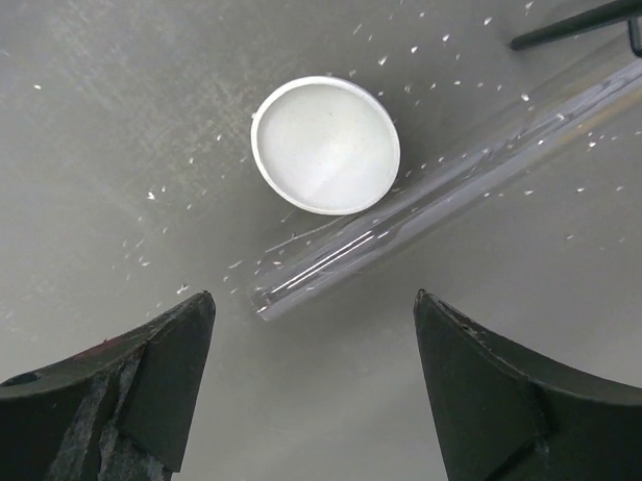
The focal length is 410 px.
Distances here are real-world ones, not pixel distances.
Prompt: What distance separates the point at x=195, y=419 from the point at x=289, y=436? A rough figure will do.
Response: 5 centimeters.

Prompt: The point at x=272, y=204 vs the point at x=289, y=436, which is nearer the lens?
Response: The point at x=272, y=204.

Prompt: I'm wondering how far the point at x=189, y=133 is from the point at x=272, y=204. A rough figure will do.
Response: 4 centimeters.

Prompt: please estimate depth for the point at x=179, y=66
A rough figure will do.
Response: 15 centimeters.

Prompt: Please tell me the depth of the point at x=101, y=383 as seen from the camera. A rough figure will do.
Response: 7 centimeters.

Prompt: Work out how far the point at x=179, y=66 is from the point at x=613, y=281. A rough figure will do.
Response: 20 centimeters.

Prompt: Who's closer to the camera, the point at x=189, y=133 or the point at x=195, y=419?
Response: The point at x=189, y=133.

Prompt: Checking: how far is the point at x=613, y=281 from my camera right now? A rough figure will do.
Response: 17 centimeters.

